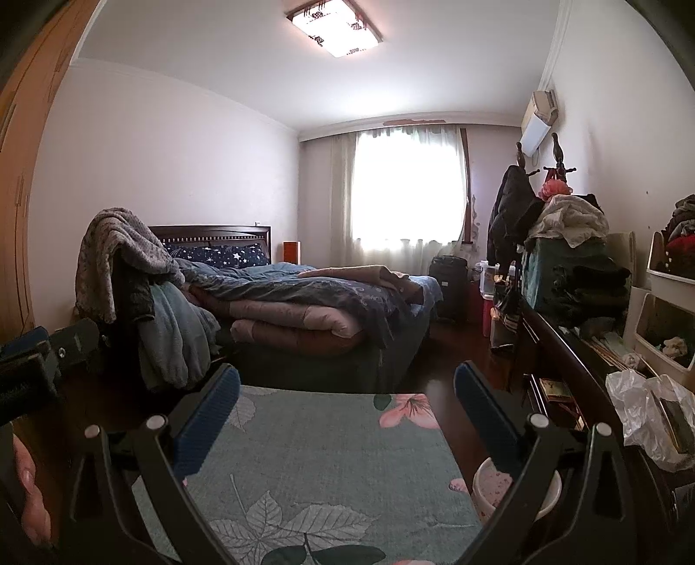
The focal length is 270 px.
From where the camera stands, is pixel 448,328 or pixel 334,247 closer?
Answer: Pixel 448,328.
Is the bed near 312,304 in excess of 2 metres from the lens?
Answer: No.
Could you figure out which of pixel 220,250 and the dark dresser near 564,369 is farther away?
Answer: Pixel 220,250.
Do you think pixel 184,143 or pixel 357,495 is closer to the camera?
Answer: Pixel 357,495.
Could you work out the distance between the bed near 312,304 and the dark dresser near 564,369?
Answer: 0.88 metres.
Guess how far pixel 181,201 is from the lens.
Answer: 2.12 metres.
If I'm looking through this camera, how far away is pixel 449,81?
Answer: 1.95 metres.
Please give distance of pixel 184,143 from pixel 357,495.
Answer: 2.93 metres.
